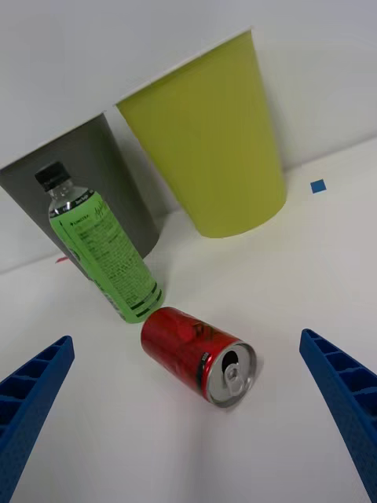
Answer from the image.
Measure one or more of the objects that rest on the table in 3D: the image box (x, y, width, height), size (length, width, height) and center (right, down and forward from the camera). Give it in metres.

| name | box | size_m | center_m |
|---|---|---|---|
| red soda can | [141, 307, 115, 100] | [0.094, 0.051, 0.053] | [0.005, 0.090, 0.269] |

